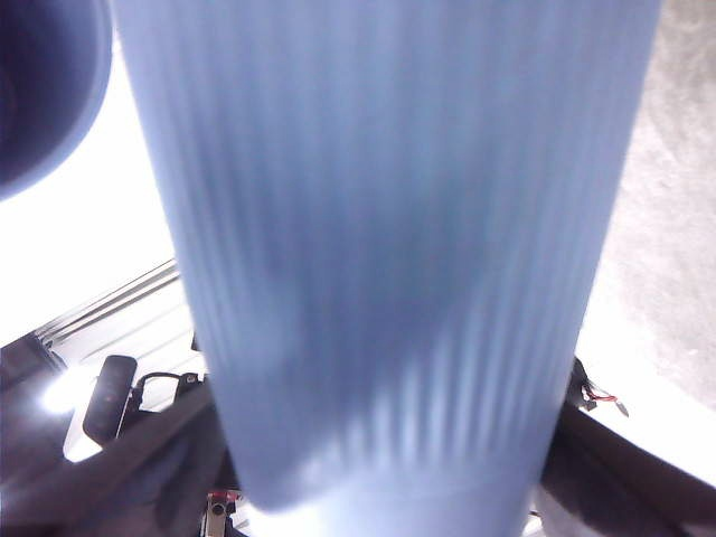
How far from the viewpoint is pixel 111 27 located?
0.409ft

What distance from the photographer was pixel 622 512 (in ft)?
0.275

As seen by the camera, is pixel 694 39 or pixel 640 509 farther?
pixel 694 39

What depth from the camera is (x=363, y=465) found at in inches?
3.13

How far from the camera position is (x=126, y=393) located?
0.331m

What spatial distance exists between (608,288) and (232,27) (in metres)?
0.315

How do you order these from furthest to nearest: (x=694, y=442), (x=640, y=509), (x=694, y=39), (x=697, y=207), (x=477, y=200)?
(x=694, y=442) > (x=697, y=207) > (x=694, y=39) > (x=640, y=509) > (x=477, y=200)

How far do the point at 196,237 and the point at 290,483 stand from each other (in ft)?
0.147

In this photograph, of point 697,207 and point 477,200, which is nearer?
point 477,200

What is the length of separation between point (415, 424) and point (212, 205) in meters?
0.043

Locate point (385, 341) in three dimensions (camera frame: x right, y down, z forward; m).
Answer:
(0.002, 0.010, 0.068)

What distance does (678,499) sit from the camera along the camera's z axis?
0.072m

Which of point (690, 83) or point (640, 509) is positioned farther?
point (690, 83)

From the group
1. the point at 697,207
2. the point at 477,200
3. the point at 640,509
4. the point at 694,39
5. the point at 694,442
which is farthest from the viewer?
the point at 694,442

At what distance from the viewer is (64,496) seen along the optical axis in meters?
0.074

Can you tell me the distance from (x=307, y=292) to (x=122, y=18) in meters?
0.039

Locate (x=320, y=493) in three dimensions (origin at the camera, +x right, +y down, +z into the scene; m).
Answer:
(-0.008, 0.038, 0.084)

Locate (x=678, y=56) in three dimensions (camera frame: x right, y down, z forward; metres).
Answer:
(0.109, -0.074, 0.178)

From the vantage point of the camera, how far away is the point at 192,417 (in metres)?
0.105

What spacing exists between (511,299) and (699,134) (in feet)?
0.550

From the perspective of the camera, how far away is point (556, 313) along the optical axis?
0.073m

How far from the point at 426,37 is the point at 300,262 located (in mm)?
30

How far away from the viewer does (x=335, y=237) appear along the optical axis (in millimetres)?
61
